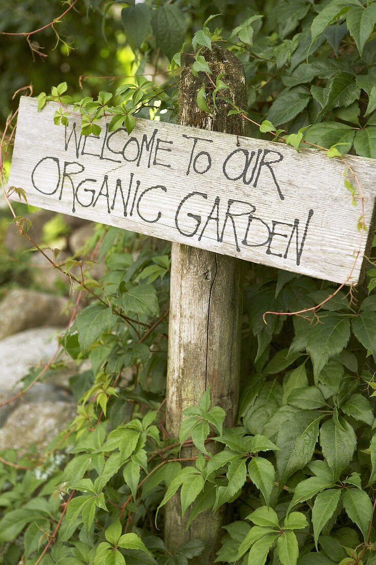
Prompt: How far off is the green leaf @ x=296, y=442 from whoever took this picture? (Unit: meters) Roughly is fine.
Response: 1.00 m

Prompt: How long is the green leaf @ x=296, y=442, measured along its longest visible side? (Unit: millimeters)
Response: 110 mm

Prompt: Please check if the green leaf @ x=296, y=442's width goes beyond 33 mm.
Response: Yes

